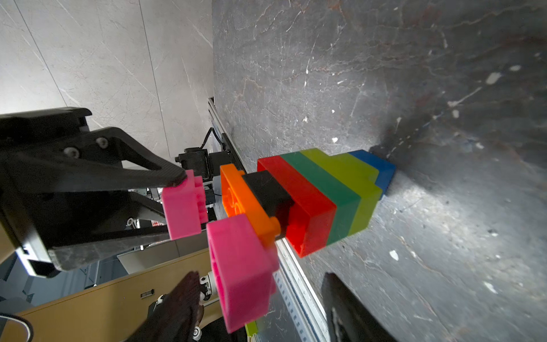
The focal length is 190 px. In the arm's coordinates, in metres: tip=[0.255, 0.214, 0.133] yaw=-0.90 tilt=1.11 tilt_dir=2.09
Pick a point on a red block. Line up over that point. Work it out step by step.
Red block: pixel (312, 211)
Going straight down, the gripper lands at: (413, 216)
Error right in the image ≈ -0.014 m
Error up in the image ≈ 0.019 m
Image right, in the arm's axes = (cos(yaw), sin(yaw)) = (cos(-0.90), sin(-0.90)) = (0.622, -0.783)
Image up, in the arm's axes = (-sin(yaw), cos(yaw)) = (0.783, 0.622)
Move = error right × image right + error up × image up = -0.014 × (0.622, -0.783) + 0.019 × (0.783, 0.622) = (0.006, 0.023) m
Goal = tip + move = (0.255, 0.214) + (0.006, 0.023) = (0.261, 0.237) m
Length of the move = √(0.006² + 0.023²) = 0.024 m
Already lined up (within 0.02 m)? 0.024 ≥ 0.02, so no
